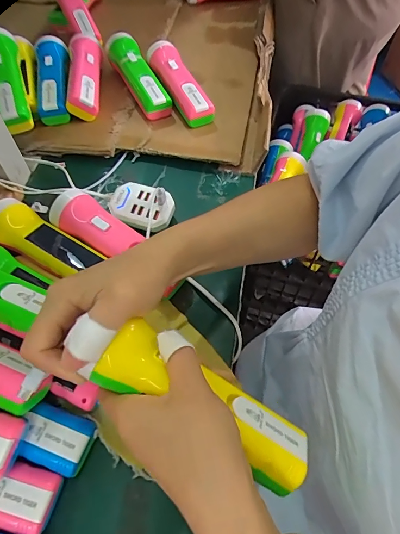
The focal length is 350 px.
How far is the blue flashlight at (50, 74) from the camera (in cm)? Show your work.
Opposite edges: (50, 35), (54, 126)
True span ~ 14.1 cm
Span in pixels = sqrt((54 - 50)**2 + (126 - 35)**2) = 91 px
Distance = focal length * true span / span in pixels = 350 * 14.1 / 91 = 54.2 cm
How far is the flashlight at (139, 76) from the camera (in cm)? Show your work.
Opposite edges: (113, 34), (163, 117)
True span ~ 15.3 cm
Span in pixels = sqrt((163 - 113)**2 + (117 - 34)**2) = 97 px
Distance = focal length * true span / span in pixels = 350 * 15.3 / 97 = 55.2 cm
